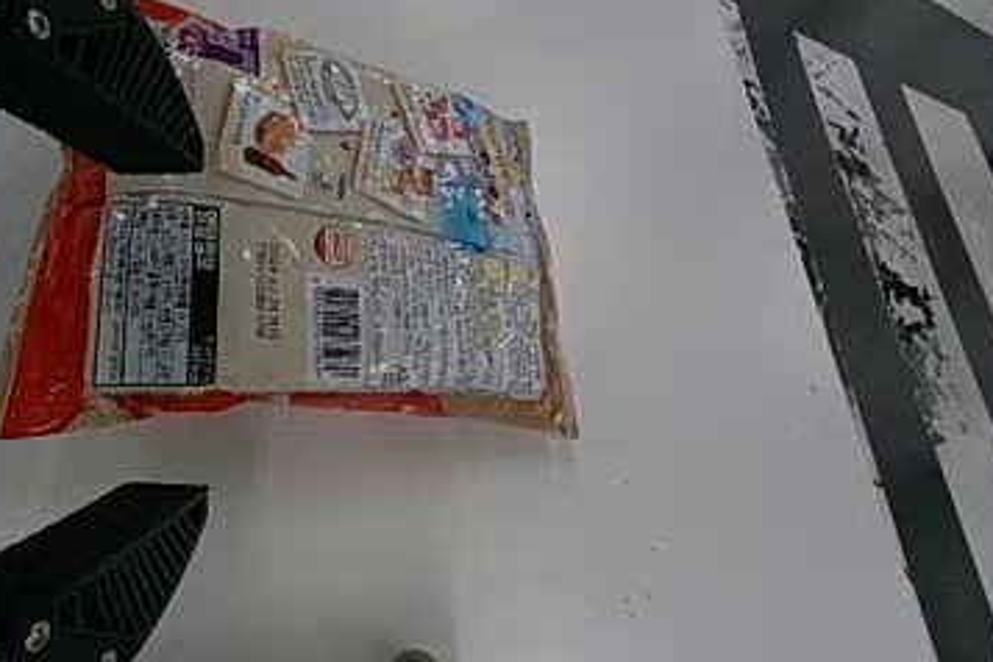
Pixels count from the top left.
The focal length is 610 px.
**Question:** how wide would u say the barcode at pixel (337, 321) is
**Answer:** 1.7 cm

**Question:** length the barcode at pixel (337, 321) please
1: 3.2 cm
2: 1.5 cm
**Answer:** 1: 3.2 cm

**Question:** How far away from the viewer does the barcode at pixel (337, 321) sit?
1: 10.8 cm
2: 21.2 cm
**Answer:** 2: 21.2 cm

